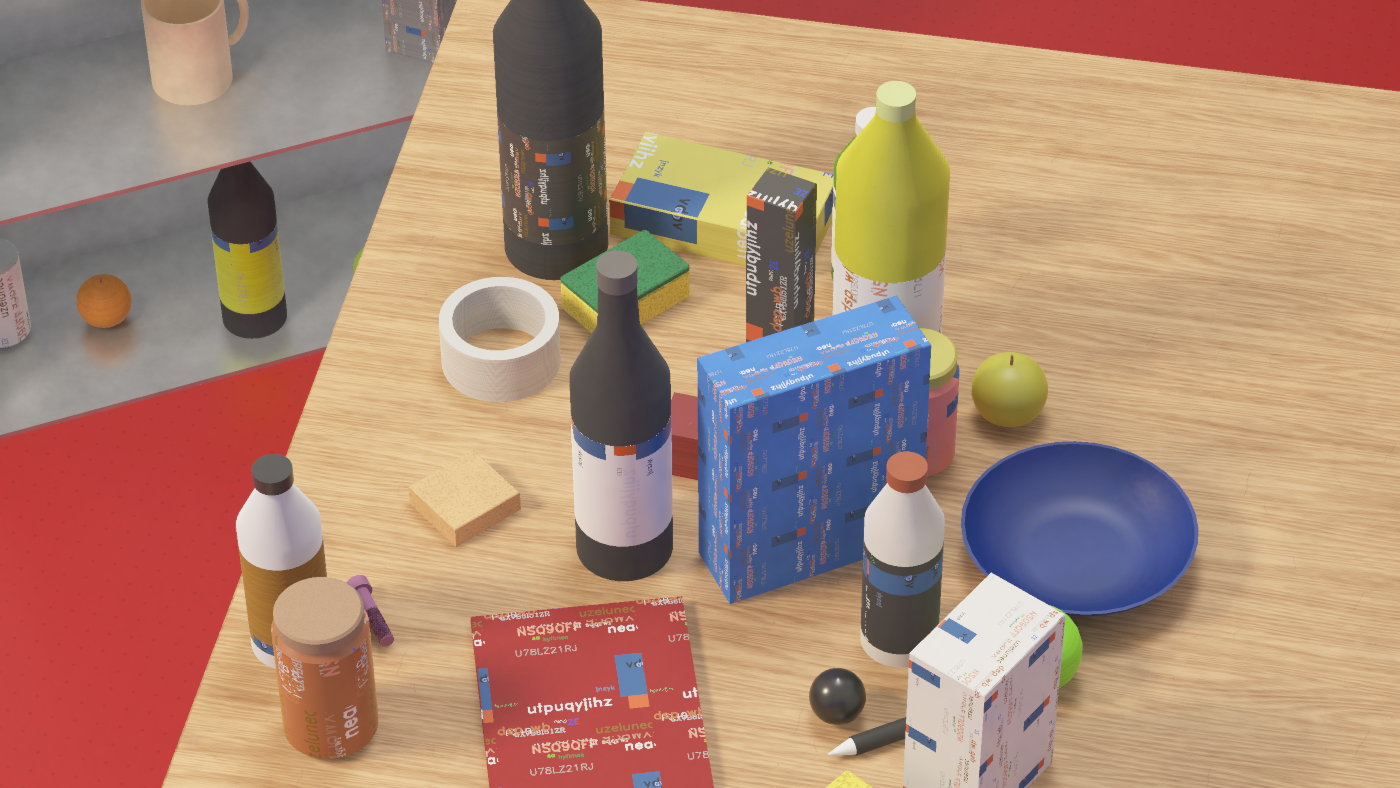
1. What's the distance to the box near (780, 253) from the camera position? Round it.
Depth: 307 cm.
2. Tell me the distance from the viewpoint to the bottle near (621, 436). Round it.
Close to 291 cm.
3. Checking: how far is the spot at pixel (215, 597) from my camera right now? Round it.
The spot at pixel (215, 597) sits about 427 cm away.
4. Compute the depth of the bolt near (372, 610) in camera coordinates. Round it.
298 cm from the camera.
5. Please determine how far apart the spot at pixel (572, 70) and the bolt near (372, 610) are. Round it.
~47 cm
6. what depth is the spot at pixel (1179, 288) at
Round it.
Its depth is about 326 cm.
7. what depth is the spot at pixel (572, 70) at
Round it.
I'd estimate 311 cm.
